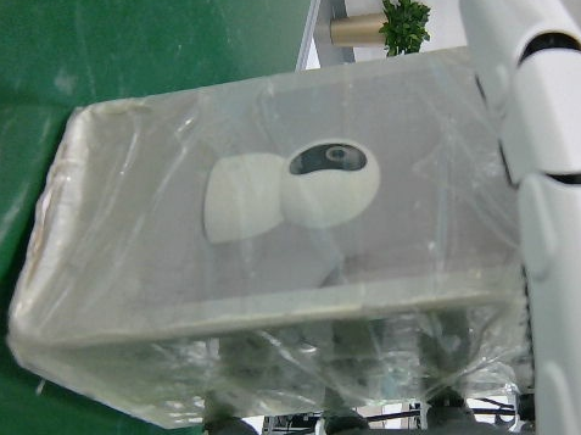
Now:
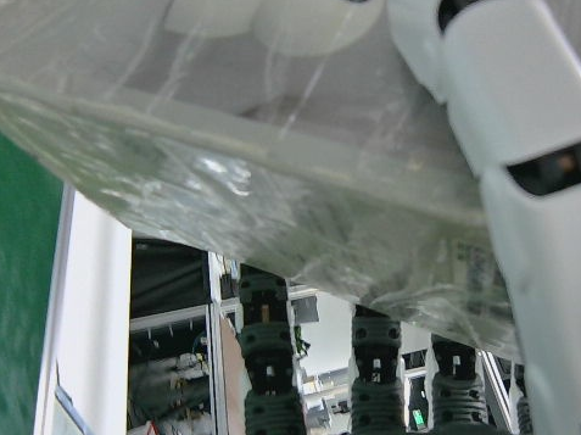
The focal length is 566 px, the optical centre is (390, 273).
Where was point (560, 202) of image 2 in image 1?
moved
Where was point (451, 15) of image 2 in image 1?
moved
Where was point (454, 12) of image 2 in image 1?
moved
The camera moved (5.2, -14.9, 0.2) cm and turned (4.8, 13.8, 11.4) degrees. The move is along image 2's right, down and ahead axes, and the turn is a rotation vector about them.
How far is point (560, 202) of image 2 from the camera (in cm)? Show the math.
Match in image 1: it moved, so can't triangulate
Estimated depth ≈ 9.0 cm
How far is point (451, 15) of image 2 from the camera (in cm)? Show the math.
Match in image 1: it moved, so can't triangulate
Estimated depth ≈ 10.7 cm
